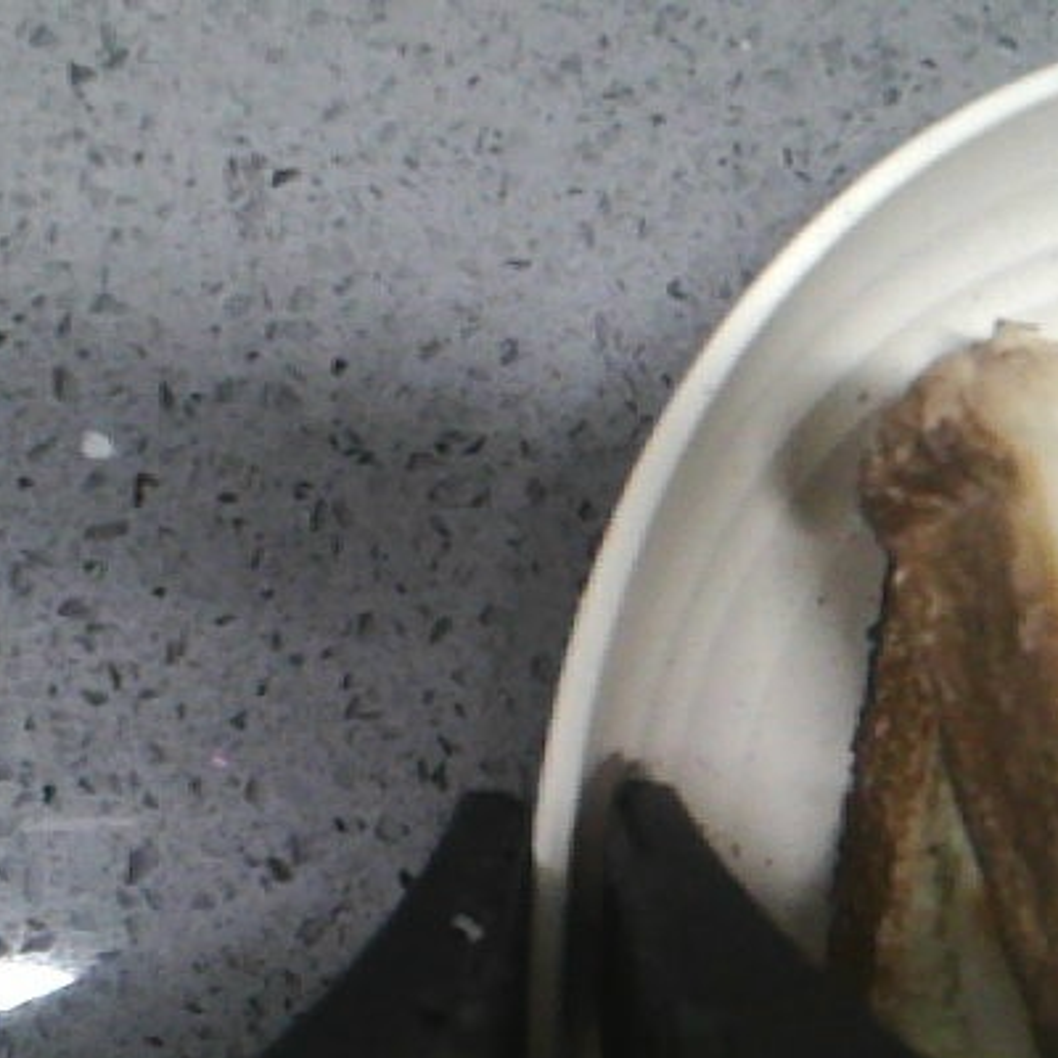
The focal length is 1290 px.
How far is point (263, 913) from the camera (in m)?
0.13
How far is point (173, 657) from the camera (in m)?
0.13
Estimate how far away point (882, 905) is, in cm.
12.4
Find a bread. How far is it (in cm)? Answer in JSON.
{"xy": [916, 945], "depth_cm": 12.2}
